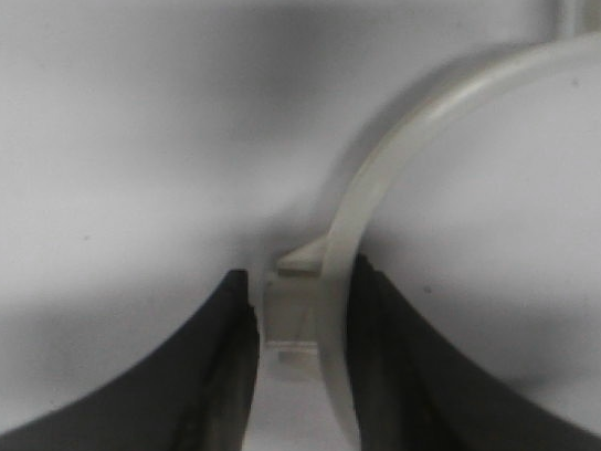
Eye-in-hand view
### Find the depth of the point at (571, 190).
5.2 in

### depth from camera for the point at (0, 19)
4.4 in

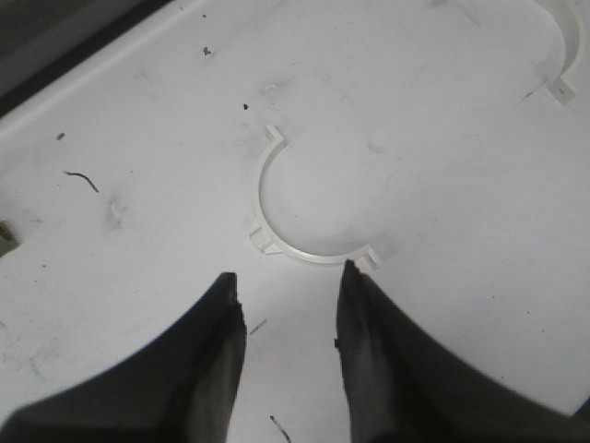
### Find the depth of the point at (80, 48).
15.7 in

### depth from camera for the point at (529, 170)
15.1 in

